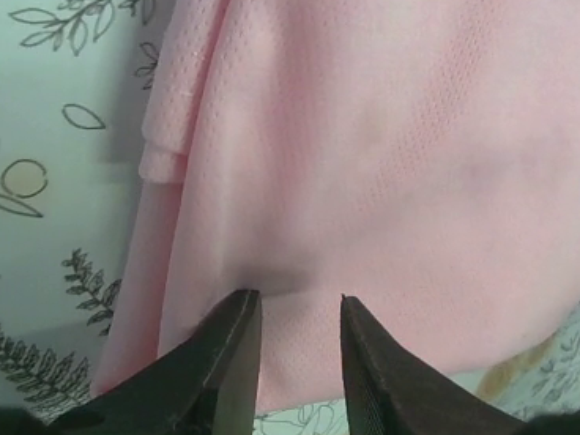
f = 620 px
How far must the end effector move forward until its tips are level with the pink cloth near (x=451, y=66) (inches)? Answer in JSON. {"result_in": 1.4}
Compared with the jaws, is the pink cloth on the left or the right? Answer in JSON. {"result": "right"}
